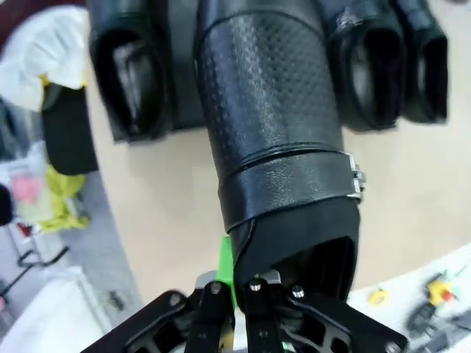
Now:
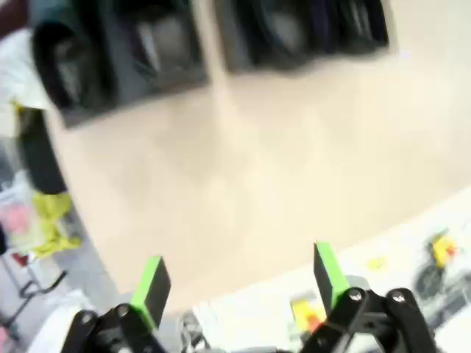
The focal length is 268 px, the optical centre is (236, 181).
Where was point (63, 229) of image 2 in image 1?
[73, 207]
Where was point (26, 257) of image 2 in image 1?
[30, 227]
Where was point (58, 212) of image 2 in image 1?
[70, 190]
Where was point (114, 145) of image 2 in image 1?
[161, 163]
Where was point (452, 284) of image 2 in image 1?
[439, 325]
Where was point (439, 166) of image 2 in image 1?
[453, 224]
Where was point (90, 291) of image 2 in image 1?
[89, 270]
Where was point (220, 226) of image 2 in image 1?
hidden
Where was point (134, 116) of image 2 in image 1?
[186, 138]
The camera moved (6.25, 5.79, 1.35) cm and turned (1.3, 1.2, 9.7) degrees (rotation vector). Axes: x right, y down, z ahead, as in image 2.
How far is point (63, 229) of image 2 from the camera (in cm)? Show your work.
Same point in image 1: (73, 207)
Lens distortion: too large to triangulate
Depth by eye ≈ 115.9 cm
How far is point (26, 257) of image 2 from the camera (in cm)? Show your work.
Same point in image 1: (30, 227)
Lens distortion: too large to triangulate
Depth by eye ≈ 117.4 cm
